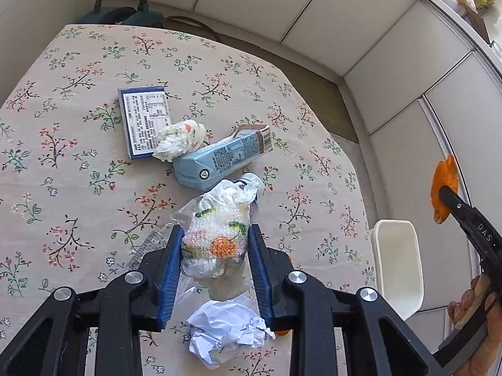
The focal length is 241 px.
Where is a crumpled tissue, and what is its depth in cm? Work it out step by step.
Position in the image: (180, 139)
Endpoints: (171, 124), (184, 154)
Apparent span = sqrt((184 - 171)**2 + (154 - 124)**2) = 33 px
Real span ~ 3.5 cm
Distance from the camera = focal length * real span / apparent span = 241 * 3.5 / 33 = 25.6 cm
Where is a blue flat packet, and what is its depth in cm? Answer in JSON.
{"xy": [143, 119], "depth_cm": 27.0}
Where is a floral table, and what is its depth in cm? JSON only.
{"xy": [42, 161], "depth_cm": 22.2}
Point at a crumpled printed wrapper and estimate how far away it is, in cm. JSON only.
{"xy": [217, 234], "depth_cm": 10.9}
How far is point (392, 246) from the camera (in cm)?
49.5
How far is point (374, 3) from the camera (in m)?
0.655
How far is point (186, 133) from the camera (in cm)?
25.1
